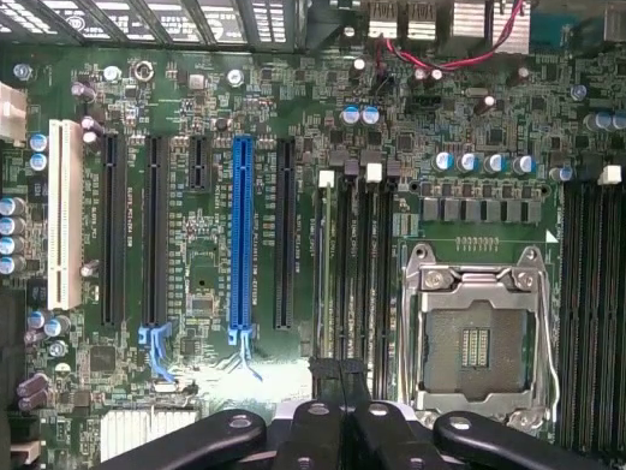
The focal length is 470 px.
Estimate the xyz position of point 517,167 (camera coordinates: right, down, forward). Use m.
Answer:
(0.101, -0.033, 0.231)

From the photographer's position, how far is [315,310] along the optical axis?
0.766 feet

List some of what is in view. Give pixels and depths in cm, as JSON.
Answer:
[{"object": "ram", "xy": [322, 269], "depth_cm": 23.3}, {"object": "empty processor socket", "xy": [475, 346], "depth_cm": 23.6}]

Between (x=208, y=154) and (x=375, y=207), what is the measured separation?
0.276 ft

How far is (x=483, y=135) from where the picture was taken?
0.234 meters

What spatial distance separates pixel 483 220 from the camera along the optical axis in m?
0.231

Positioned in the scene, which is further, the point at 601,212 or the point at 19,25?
the point at 601,212

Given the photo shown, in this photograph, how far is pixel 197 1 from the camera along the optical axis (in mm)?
177

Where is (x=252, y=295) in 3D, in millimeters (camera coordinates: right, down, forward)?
(-29, 29, 233)

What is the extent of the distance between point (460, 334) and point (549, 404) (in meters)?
0.059

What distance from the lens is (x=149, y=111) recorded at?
22.7 centimetres

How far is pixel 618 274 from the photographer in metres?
0.237

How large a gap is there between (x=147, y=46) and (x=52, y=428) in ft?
0.626

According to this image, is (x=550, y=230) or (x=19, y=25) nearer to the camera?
(x=19, y=25)

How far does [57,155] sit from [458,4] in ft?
0.625

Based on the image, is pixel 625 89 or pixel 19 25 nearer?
pixel 19 25

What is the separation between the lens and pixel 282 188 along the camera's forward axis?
0.221 metres

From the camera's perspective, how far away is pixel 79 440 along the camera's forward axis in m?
0.233
